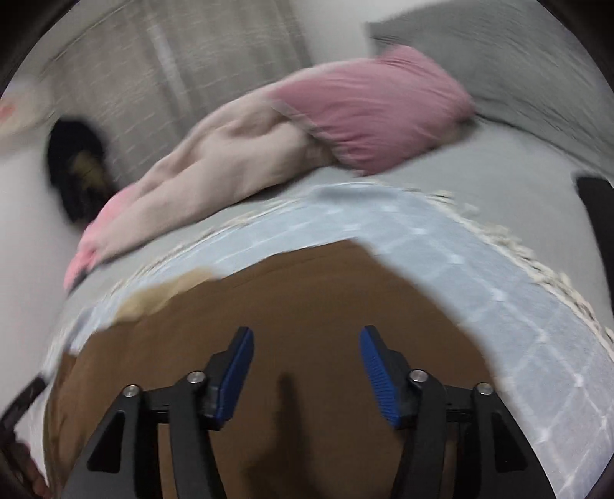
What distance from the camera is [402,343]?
0.143 meters

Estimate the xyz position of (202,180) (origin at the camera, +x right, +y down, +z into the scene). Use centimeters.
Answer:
(-27.7, -23.1, 54.5)

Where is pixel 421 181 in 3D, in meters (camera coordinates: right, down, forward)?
(0.229, -0.179, 0.418)

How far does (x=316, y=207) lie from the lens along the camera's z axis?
433 millimetres

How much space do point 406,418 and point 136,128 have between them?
2419 millimetres

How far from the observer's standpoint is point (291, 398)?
135mm

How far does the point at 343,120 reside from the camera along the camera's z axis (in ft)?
1.524

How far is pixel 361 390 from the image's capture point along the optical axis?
129 millimetres

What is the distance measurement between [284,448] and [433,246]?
11.07 inches

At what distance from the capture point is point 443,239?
28.4 cm

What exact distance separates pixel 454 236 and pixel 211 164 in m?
0.568

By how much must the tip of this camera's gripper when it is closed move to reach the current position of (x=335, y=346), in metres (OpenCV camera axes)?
(0.017, 0.016, 0.027)

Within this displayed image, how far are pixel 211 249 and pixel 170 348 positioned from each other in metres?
0.260

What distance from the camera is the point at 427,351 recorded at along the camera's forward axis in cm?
13.1

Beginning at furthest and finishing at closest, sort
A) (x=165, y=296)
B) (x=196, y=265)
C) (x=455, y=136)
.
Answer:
(x=455, y=136), (x=196, y=265), (x=165, y=296)

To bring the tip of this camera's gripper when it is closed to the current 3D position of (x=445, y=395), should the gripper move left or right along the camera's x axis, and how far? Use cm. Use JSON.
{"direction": "right", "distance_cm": 4.5}

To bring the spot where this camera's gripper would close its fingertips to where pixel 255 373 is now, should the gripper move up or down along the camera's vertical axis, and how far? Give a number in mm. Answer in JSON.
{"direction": "down", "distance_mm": 37}

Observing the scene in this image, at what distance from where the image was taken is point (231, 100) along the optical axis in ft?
5.294

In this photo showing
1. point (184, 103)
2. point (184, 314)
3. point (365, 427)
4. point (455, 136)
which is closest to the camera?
point (365, 427)

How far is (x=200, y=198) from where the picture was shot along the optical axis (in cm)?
55.0

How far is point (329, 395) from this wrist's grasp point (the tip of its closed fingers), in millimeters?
43

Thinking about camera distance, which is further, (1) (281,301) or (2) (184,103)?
(2) (184,103)

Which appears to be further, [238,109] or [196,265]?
[238,109]

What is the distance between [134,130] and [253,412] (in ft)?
7.780

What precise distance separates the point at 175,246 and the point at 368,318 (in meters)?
0.483

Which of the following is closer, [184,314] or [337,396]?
[337,396]

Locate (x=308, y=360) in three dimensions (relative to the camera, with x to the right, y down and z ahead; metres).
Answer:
(0.000, 0.062, 0.153)
